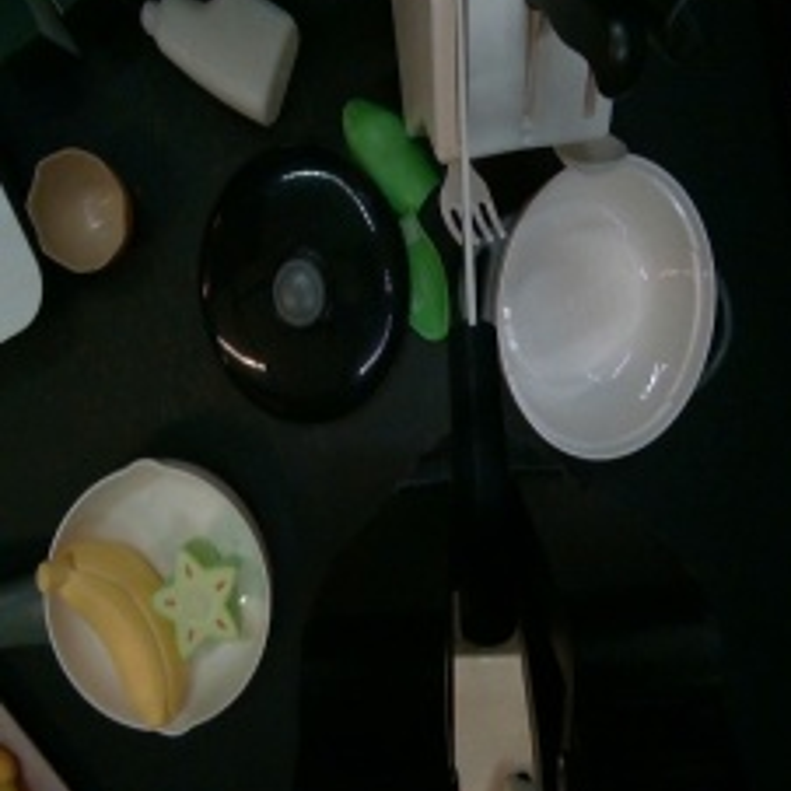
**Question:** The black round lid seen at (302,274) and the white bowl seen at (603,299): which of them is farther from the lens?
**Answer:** The white bowl.

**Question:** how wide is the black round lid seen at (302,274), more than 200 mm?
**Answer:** No.

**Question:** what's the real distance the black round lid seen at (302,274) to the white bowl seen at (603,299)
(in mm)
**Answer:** 170 mm.

